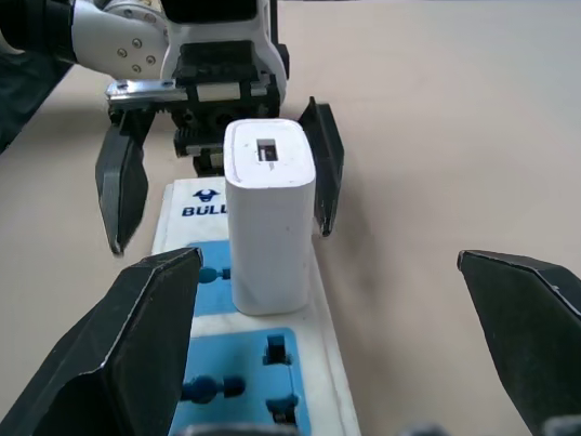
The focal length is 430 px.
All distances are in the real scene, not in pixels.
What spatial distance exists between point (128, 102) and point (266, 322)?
0.117 meters

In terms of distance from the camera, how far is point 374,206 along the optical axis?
0.238m

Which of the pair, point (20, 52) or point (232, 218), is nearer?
point (232, 218)

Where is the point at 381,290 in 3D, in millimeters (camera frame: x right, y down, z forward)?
(40, 32, 189)

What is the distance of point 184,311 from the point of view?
0.094 m

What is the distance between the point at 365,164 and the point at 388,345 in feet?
0.451

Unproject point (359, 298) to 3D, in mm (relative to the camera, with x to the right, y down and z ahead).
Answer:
(30, 35, 185)

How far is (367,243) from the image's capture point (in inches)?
8.33

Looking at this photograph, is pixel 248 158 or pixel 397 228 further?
pixel 397 228

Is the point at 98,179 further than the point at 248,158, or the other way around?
the point at 98,179

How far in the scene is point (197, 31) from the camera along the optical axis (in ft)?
0.621

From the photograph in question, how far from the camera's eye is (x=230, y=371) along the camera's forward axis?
122 millimetres

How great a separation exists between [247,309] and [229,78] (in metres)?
0.105

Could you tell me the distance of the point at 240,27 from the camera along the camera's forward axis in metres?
0.189

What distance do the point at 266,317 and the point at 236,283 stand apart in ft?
0.052

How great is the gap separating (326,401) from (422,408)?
4.7 centimetres

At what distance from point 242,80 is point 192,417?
5.39 inches

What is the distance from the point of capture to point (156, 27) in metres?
0.269

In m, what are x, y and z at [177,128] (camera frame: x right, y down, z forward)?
(-0.055, -0.044, 0.211)

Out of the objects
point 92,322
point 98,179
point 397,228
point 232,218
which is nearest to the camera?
point 92,322

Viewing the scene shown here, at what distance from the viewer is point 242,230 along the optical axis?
0.393 feet

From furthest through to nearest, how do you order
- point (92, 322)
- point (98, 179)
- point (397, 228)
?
point (397, 228), point (98, 179), point (92, 322)

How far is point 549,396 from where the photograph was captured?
0.072 meters
